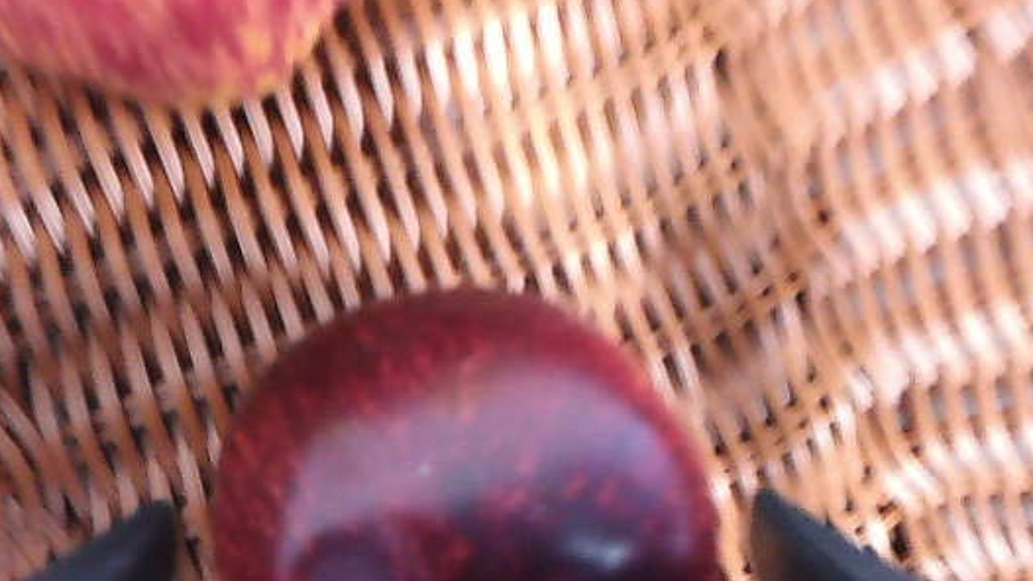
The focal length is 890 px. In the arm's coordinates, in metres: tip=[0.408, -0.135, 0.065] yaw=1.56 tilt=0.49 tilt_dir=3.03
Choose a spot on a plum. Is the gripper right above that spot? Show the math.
Plum: at (468, 530)
Where the gripper would land: (473, 519)
Error right in the image ≈ -0.002 m
Error up in the image ≈ 0.003 m
Image right, in the arm's axes = (cos(yaw), sin(yaw)) = (cos(1.56), sin(1.56)) = (0.011, 1.000)
Image up, in the arm's axes = (-sin(yaw), cos(yaw)) = (-1.000, 0.011)
Move = error right × image right + error up × image up = -0.002 × (0.011, 1.000) + 0.003 × (-1.000, 0.011) = (-0.003, -0.002) m
Goal = tip + move = (0.408, -0.135) + (-0.003, -0.002) = (0.405, -0.137) m
Length of the move = √((-0.003)² + (-0.002)²) = 0.004 m
Lined up (within 0.02 m)? 0.004 < 0.02, so yes
